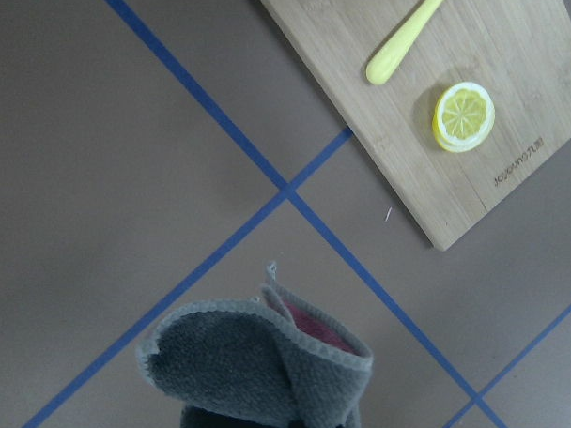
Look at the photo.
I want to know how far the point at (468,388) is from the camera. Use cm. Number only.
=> 54.7
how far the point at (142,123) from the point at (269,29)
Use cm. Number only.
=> 12.8
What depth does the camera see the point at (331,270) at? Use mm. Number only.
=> 440
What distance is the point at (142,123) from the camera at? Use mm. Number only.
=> 349
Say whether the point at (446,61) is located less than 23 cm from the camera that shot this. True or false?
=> False.
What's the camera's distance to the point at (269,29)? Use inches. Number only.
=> 14.1
